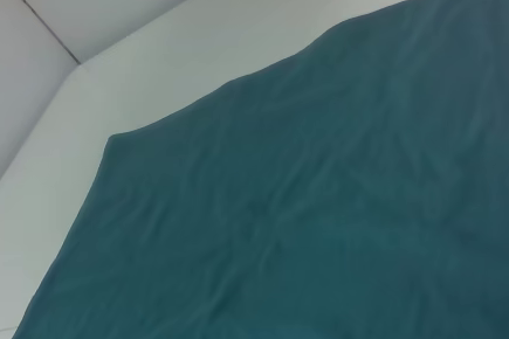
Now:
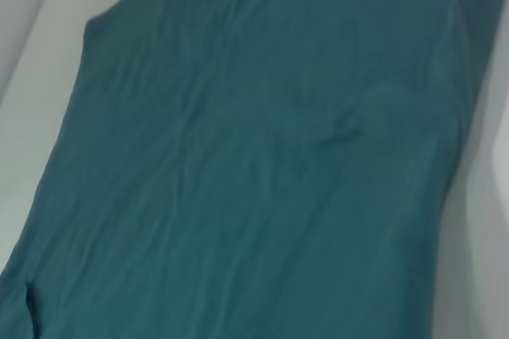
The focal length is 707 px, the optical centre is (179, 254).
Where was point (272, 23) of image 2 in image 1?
[331, 310]
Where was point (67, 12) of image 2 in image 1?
[70, 139]
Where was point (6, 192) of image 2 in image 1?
out of view
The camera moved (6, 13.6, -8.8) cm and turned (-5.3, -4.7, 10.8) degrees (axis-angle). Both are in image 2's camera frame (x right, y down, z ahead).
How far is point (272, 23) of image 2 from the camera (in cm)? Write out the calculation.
Match in image 1: (331, 310)
Lens distortion: small
With the camera's turn undone = (331, 310) rotated by (5.3, 4.7, -10.8) degrees = (394, 210)
Parallax in y = 210 - 23 = 187 px
Pixels from centre = 210 - 254 = -44 px
Depth = (focal length · move down - pixels from centre · move ahead) / parallax = (707 · 13.6 - (-44) · (-8.8)) / 187 = (9615.2 - 387.2) / 187 = 9228 / 187 = 49.3 cm
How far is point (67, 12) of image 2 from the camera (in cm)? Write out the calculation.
Match in image 1: (70, 139)
Lens distortion: small
With the camera's turn undone = (70, 139) rotated by (5.3, 4.7, -10.8) degrees = (101, 90)
Parallax in y = 90 - 12 = 78 px
Pixels from centre = 90 - 254 = -164 px
Depth = (focal length · move down - pixels from centre · move ahead) / parallax = (707 · 13.6 - (-164) · (-8.8)) / 78 = (9615.2 - 1443.2) / 78 = 8172 / 78 = 104.8 cm
